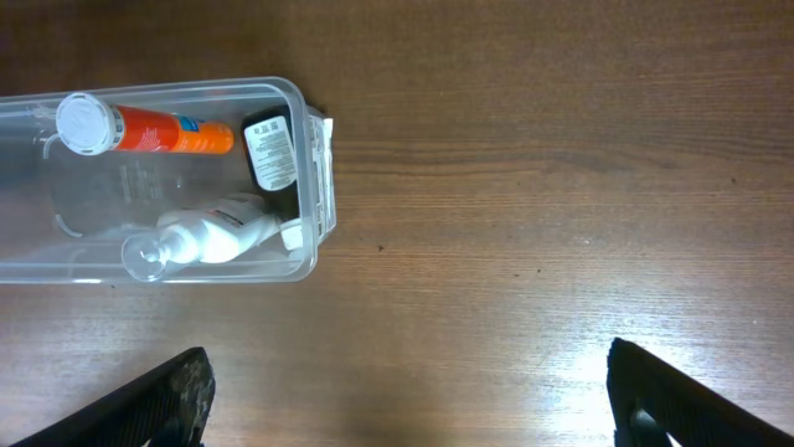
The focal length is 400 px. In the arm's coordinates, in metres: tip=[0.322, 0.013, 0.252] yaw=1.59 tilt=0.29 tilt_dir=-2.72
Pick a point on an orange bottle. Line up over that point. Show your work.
Orange bottle: pixel (101, 126)
Spot straight below the gripper: (430, 214)
Error right in the image ≈ -0.181 m
Error up in the image ≈ 0.065 m
Image right, in the arm's axes = (cos(yaw), sin(yaw)) = (cos(1.59), sin(1.59)) = (-0.019, 1.000)
Image up, in the arm's axes = (-sin(yaw), cos(yaw)) = (-1.000, -0.019)
Move = error right * image right + error up * image up = -0.181 * (-0.019, 1.000) + 0.065 * (-1.000, -0.019) = (-0.062, -0.182) m
Target = tip + move = (0.322, 0.013) + (-0.062, -0.182) = (0.260, -0.169) m
Distance to move = sqrt((-0.062)^2 + (-0.182)^2) = 0.192 m
Lined up before moving (within 0.02 m)? 0.192 >= 0.02, so no
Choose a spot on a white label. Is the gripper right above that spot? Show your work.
White label: pixel (271, 149)
Spot straight below the gripper: (430, 214)
Error right in the image ≈ -0.123 m
Error up in the image ≈ 0.054 m
Image right, in the arm's axes = (cos(yaw), sin(yaw)) = (cos(1.59), sin(1.59)) = (-0.019, 1.000)
Image up, in the arm's axes = (-sin(yaw), cos(yaw)) = (-1.000, -0.019)
Move = error right * image right + error up * image up = -0.123 * (-0.019, 1.000) + 0.054 * (-1.000, -0.019) = (-0.052, -0.124) m
Target = tip + move = (0.322, 0.013) + (-0.052, -0.124) = (0.270, -0.111) m
Distance to move = sqrt((-0.052)^2 + (-0.124)^2) = 0.134 m
Lined up (within 0.02 m)? 0.134 >= 0.02, so no
